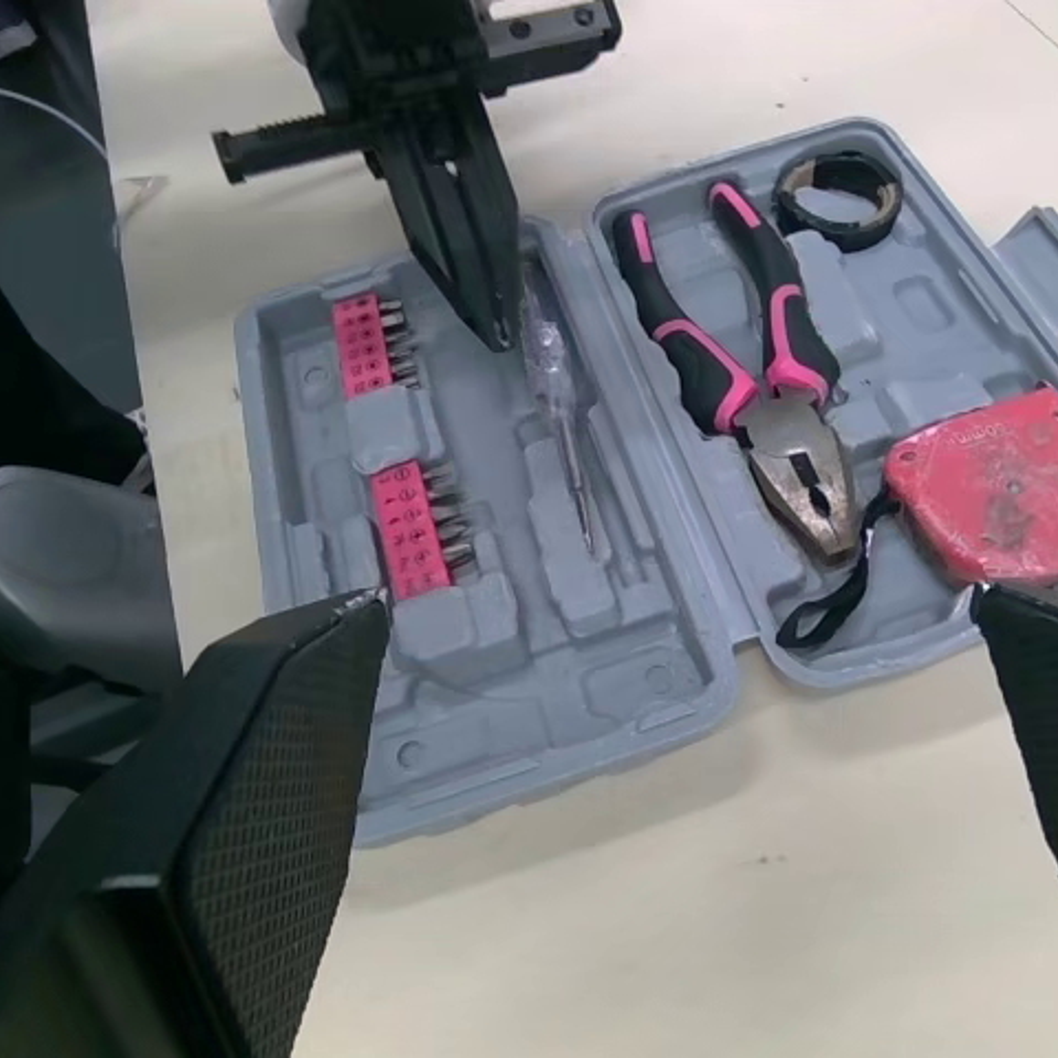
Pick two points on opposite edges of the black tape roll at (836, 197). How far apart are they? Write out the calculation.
Actual size ≈ 4.5 cm
Edges: (778, 180), (898, 215)
Apparent size = √((898 - 778)² + (215 - 180)²) = 125 px
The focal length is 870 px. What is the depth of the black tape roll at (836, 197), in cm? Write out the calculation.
Distance from the camera = focal length × actual size / apparent size = 870 × 4.5 / 125 = 31.3 cm
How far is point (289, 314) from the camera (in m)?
0.31
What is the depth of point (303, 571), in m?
0.26
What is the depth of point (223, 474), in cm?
29.4
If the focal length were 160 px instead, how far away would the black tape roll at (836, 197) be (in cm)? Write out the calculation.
Distance from the camera = focal length × actual size / apparent size = 160 × 4.5 / 125 = 5.8 cm
